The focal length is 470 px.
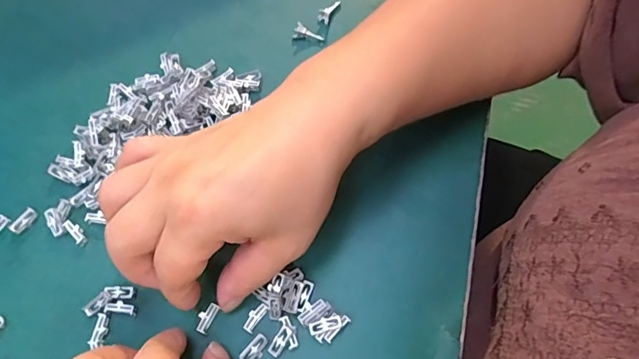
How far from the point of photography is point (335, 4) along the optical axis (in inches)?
12.87

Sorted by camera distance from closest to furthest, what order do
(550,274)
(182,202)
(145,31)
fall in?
(182,202)
(550,274)
(145,31)

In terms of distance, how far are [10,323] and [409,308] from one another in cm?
21.8

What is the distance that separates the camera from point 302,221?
0.668 feet

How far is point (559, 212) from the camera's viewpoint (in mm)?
226

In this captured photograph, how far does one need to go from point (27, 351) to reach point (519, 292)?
0.850ft

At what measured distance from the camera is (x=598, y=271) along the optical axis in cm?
19.8

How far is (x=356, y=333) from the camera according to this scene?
0.236 metres

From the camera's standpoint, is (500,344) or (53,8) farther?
(53,8)

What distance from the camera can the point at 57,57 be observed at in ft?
1.064

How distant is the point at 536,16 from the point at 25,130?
31.0 centimetres

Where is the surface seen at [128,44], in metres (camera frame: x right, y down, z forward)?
(-0.133, -0.093, 0.323)

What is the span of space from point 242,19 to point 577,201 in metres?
0.241

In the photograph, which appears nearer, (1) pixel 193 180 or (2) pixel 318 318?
(1) pixel 193 180

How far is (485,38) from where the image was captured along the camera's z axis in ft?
0.766

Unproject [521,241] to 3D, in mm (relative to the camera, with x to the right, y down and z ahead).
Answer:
(104, 32, 243)

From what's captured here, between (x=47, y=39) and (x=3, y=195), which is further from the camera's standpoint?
(x=47, y=39)

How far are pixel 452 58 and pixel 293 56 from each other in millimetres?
116

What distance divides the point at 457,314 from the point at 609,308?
0.225 ft

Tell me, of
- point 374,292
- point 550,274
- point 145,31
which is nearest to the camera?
point 550,274

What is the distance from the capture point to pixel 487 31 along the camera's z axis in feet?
0.767

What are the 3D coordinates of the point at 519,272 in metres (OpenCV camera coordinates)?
(0.100, 0.047, 0.235)

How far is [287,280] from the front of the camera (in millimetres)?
242
